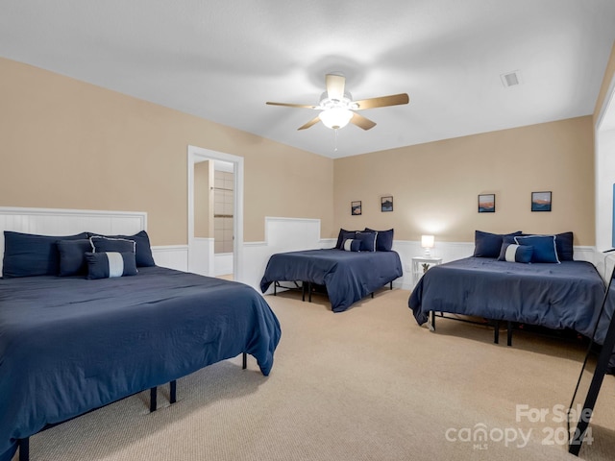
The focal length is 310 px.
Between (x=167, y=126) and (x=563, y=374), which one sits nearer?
(x=563, y=374)

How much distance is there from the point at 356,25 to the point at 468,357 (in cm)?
278

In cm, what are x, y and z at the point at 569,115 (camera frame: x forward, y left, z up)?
(405, -338, 148)

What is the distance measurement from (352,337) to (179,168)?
2921 mm

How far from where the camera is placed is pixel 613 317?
152 centimetres

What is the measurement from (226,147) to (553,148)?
14.9ft

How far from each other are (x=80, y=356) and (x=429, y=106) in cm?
400

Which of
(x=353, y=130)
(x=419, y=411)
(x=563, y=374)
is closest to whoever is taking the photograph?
(x=419, y=411)

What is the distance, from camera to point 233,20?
89.1 inches

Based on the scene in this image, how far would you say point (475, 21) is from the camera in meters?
2.24

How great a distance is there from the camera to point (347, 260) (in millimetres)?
4234

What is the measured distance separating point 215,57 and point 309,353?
2.70 metres

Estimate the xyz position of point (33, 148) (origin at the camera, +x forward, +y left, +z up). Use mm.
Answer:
(2924, 2556, 765)

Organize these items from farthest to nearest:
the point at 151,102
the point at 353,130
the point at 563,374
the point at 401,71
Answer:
the point at 353,130, the point at 151,102, the point at 401,71, the point at 563,374

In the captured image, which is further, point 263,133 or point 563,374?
point 263,133

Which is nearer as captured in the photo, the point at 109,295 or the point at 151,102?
the point at 109,295

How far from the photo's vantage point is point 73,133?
10.3 ft

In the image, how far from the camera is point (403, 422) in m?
1.76

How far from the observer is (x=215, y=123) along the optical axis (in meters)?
4.38

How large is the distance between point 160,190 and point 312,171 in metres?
3.02

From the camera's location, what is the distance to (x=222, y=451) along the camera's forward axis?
1522 millimetres

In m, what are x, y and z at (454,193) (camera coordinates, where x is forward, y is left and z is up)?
(5.11, -2.38, 0.60)

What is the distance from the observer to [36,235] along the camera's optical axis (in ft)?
9.05
